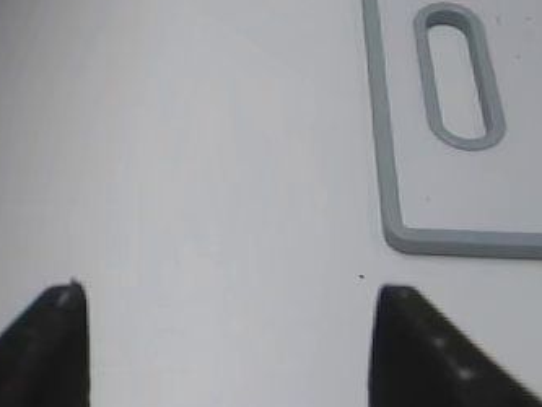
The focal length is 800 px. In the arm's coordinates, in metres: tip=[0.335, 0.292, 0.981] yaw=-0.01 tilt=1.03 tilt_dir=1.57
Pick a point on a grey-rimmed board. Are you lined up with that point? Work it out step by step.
Grey-rimmed board: pixel (406, 91)
Where the gripper would land if it went straight down: below the picture
Error right in the picture ≈ 0.101 m
Error up in the picture ≈ 0.246 m
Picture right, in the arm's axes = (cos(yaw), sin(yaw)) = (cos(-0.01), sin(-0.01)) = (1.000, -0.010)
Picture up, in the arm's axes = (-sin(yaw), cos(yaw)) = (0.010, 1.000)
Move = error right × picture right + error up × picture up = 0.101 × (1.000, -0.010) + 0.246 × (0.010, 1.000) = (0.103, 0.245) m
Target = tip + move = (0.335, 0.292) + (0.103, 0.245) = (0.438, 0.537) m
Distance to move = √(0.103² + 0.245²) = 0.266 m
Lined up (within 0.02 m)? 0.266 ≥ 0.02, so no
